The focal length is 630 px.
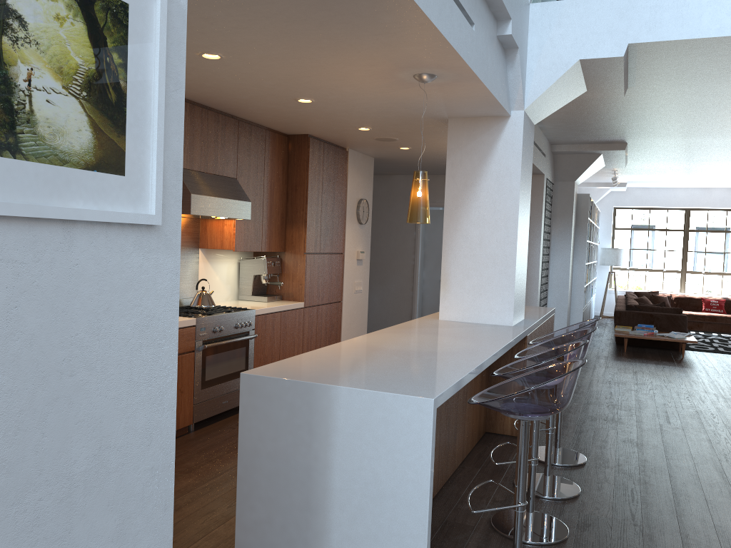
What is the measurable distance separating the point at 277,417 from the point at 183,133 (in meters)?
1.69

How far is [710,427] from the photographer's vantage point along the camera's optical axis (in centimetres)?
547

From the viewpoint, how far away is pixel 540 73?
484 cm

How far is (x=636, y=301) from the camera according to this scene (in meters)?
11.4

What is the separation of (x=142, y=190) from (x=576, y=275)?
9902mm

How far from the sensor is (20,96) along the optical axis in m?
0.98

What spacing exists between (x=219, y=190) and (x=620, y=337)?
7530 millimetres

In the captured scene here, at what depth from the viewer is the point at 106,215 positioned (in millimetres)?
1148

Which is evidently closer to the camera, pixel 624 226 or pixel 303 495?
pixel 303 495

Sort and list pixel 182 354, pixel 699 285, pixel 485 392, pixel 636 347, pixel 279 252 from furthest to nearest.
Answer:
pixel 699 285, pixel 636 347, pixel 279 252, pixel 182 354, pixel 485 392

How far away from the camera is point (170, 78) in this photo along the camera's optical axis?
51.8 inches

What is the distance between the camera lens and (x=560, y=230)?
386 inches

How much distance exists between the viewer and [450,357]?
346 centimetres

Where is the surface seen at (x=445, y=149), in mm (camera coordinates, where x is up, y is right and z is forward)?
(1332, 851, 6771)

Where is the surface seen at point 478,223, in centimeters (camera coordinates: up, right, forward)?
(40, 90, 505)

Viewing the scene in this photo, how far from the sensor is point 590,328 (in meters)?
3.89

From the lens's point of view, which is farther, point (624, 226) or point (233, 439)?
point (624, 226)

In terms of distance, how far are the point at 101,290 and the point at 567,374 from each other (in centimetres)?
188

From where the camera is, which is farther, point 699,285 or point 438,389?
point 699,285

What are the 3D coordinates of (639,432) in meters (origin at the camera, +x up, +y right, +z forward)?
(-1.31, 2.27, 5.23)

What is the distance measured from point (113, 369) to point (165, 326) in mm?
161

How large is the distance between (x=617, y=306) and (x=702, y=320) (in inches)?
108

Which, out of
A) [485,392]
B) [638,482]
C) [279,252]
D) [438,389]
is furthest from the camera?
[279,252]
